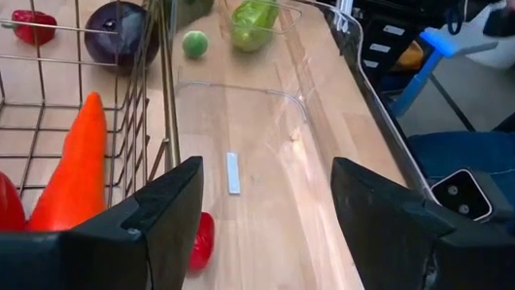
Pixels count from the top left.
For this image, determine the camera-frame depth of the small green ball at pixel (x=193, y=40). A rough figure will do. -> ~347 mm
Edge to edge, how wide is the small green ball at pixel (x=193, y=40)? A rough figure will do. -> ~27 mm
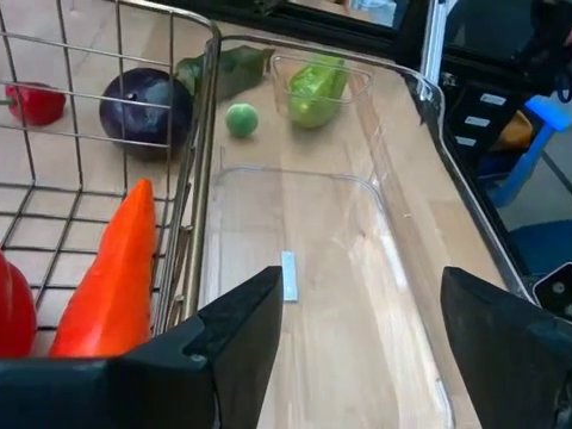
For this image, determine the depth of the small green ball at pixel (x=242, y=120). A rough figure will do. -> ~345 mm
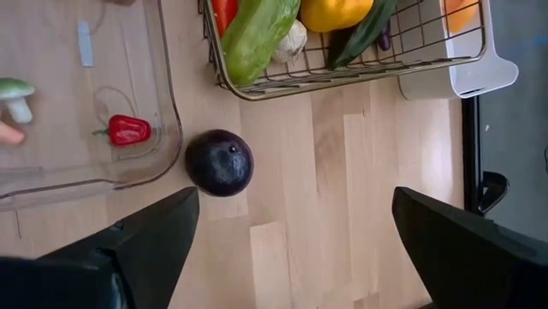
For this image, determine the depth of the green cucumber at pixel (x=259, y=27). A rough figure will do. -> ~242 mm
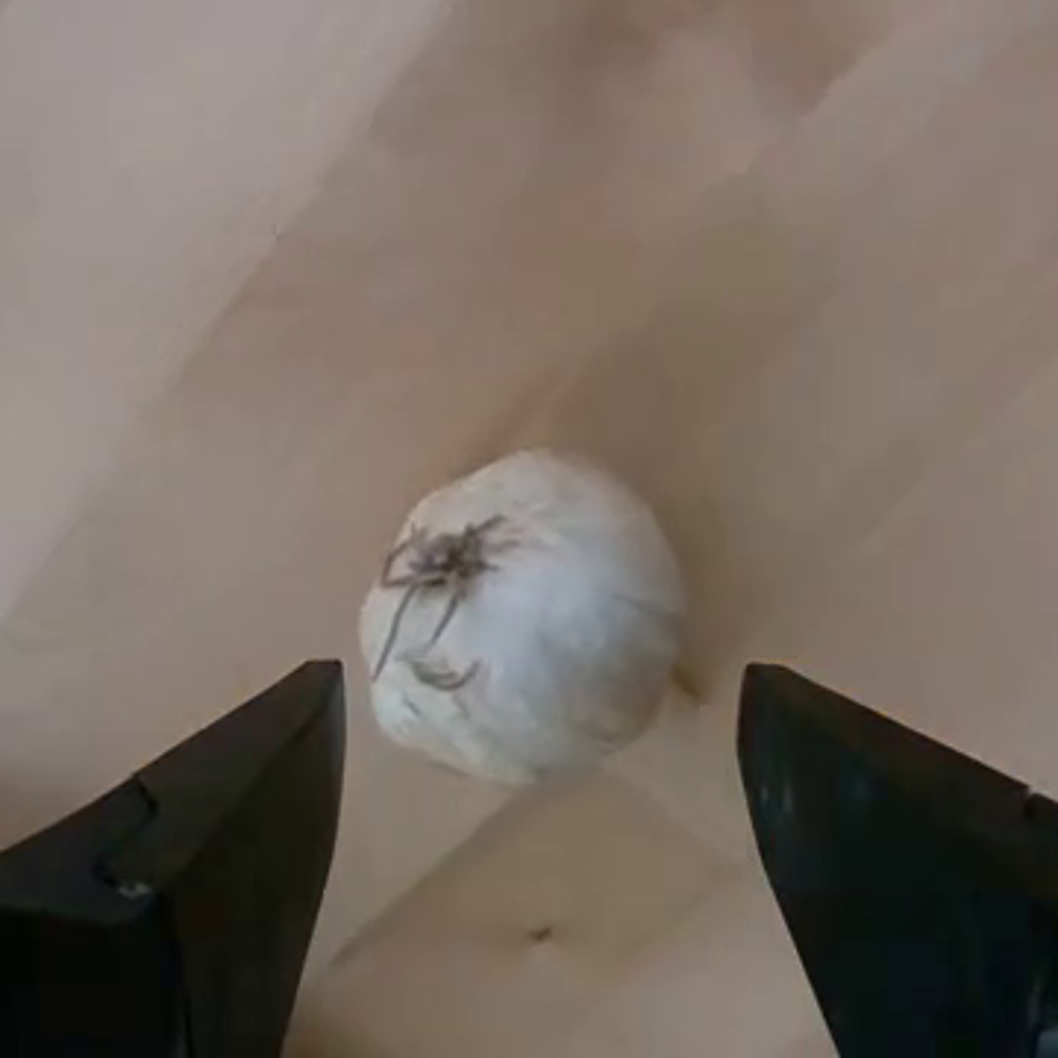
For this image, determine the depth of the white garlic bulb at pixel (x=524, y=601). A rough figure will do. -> ~118 mm
